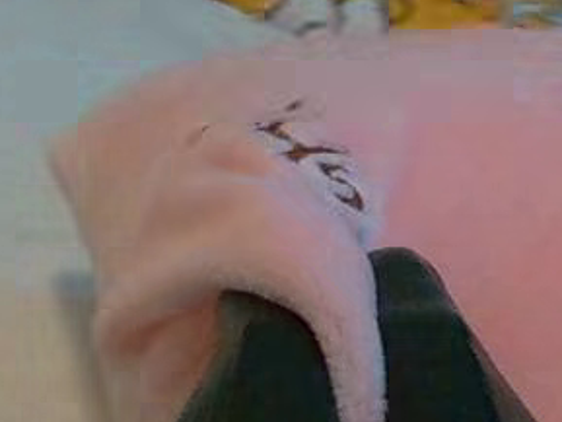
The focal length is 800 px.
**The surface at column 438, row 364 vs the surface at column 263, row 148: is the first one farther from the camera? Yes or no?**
No.

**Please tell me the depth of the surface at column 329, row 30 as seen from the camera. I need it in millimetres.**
902 millimetres.

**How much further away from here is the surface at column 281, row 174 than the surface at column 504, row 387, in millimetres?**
28 millimetres.

